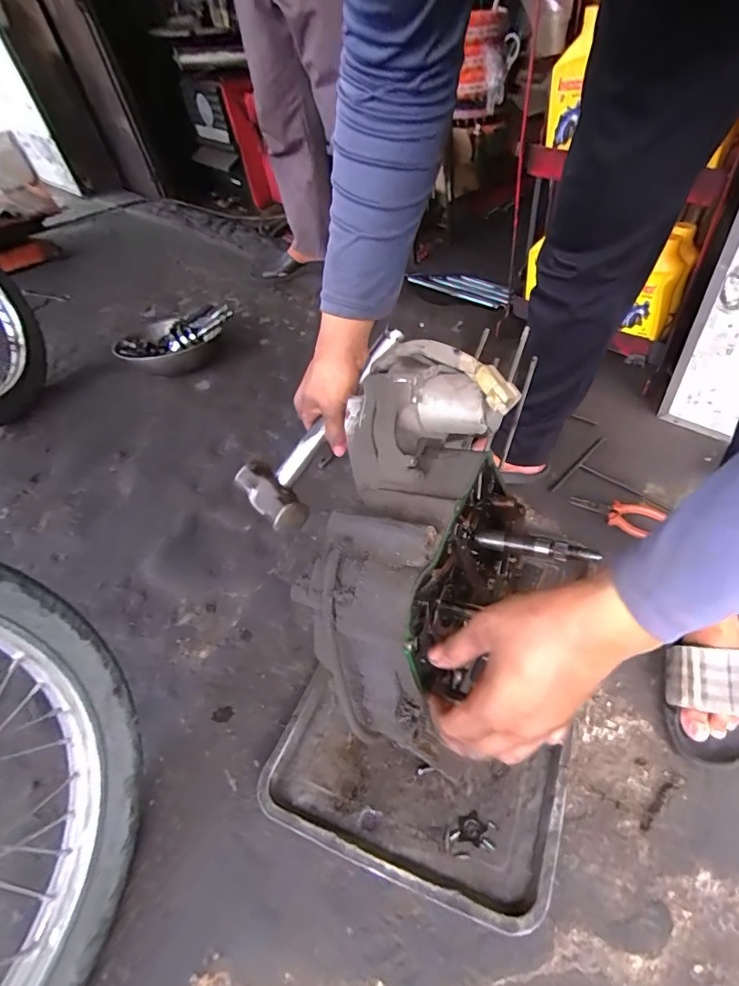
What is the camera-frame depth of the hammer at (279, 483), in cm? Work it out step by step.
Edge pixels: (237, 488), (402, 334)
Physical span across the line of sight ≈ 26.1 cm
Span in pixels = √((402 - 237)² + (488 - 334)²) = 226 px
Focal length ≈ 450 px
Depth = focal length × physical span / span in pixels = 450 × 26.1 / 226 = 52.0 cm
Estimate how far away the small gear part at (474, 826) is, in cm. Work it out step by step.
Edge pixels: (473, 810), (473, 847)
Physical span across the line of sight ≈ 4.2 cm
Span in pixels = 847 - 810 = 37 px
Depth = focal length × physical span / span in pixels = 450 × 4.2 / 37 = 51.1 cm
